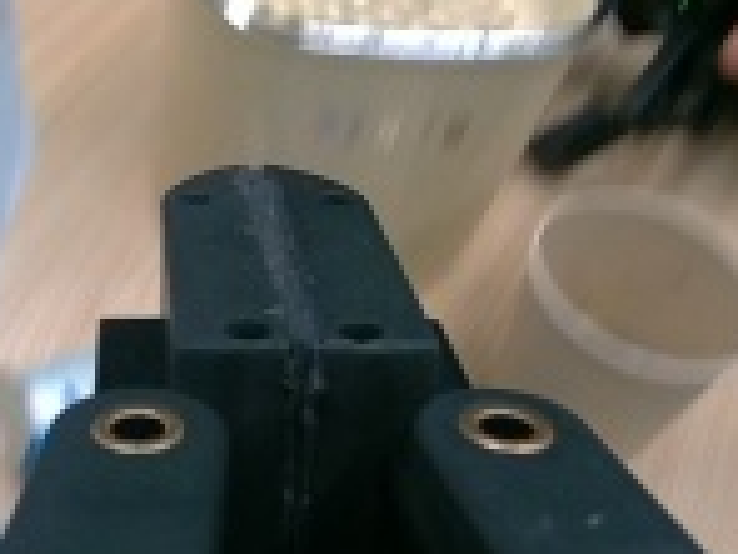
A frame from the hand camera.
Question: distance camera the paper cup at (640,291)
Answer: 39.3 centimeters

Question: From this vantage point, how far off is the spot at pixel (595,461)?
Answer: 7.8 centimeters

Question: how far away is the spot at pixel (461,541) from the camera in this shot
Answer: 7.1 centimeters

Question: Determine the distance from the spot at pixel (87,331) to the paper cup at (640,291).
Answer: 19.6 centimeters

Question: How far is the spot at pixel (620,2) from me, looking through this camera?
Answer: 51.9 centimeters

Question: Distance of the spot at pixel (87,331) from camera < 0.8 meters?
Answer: yep

